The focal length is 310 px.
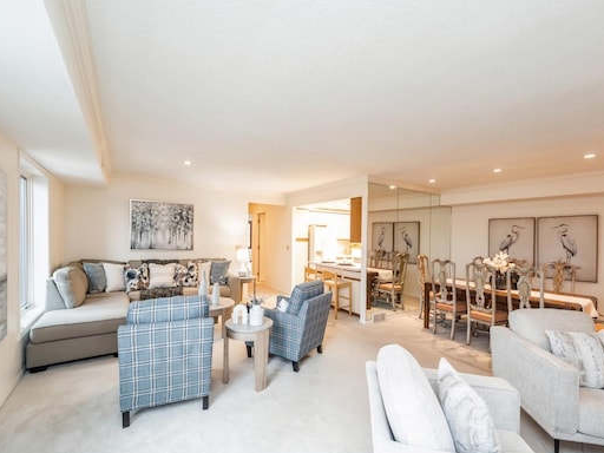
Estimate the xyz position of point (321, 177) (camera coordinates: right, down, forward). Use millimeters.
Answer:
(322, -864, 5326)

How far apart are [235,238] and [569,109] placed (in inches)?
219

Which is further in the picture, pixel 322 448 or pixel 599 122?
pixel 599 122

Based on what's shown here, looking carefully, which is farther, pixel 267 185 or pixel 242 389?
pixel 267 185

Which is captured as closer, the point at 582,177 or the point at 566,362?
the point at 566,362

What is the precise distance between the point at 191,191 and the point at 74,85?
4.67 m

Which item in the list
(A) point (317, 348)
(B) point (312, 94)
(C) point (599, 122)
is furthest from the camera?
(A) point (317, 348)

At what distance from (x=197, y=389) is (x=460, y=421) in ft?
6.49

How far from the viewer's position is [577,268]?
4966 mm

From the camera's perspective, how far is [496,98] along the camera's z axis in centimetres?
222

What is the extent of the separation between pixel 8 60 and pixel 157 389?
2303 mm

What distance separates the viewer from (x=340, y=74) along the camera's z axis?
189cm

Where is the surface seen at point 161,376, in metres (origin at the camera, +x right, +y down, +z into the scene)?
(-1.09, 1.15, 2.43)

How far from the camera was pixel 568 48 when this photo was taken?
5.34ft

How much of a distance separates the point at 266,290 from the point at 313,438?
211 inches

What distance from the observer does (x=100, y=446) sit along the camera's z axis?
83.4 inches

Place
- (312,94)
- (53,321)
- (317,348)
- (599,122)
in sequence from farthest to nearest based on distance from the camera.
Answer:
1. (317,348)
2. (53,321)
3. (599,122)
4. (312,94)

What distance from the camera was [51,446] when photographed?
2.09 metres

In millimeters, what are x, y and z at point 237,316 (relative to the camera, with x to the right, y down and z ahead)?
(-643, 876, 3102)

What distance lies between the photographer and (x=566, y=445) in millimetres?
2328

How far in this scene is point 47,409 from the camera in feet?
8.18

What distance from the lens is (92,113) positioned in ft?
7.52

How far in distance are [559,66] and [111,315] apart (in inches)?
177
